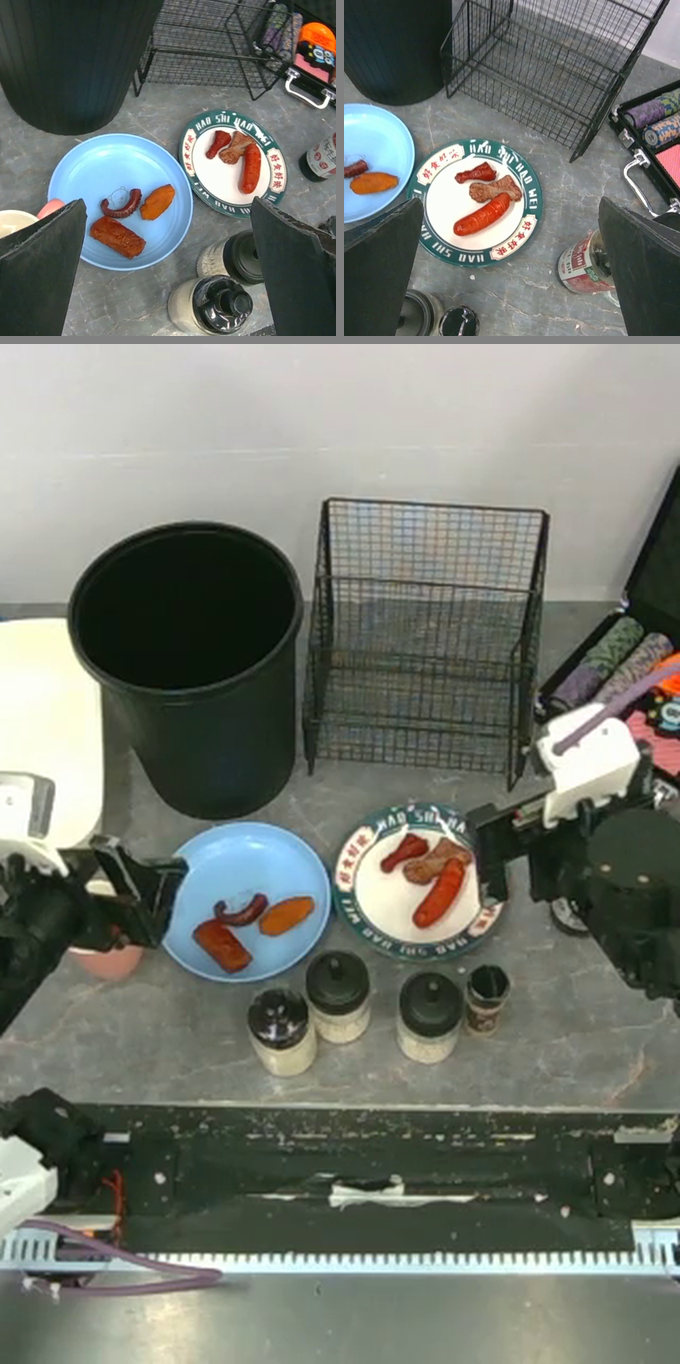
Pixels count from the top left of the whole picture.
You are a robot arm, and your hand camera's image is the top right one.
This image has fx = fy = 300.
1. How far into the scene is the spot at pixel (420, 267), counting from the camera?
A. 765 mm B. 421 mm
B
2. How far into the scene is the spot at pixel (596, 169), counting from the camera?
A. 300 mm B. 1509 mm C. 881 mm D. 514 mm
D
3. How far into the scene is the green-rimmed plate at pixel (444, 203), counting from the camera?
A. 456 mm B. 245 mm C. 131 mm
A
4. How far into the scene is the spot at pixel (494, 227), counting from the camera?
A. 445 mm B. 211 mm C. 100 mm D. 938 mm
A
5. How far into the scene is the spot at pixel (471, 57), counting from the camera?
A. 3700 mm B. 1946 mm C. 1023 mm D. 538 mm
D
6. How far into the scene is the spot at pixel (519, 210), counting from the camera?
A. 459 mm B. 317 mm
A
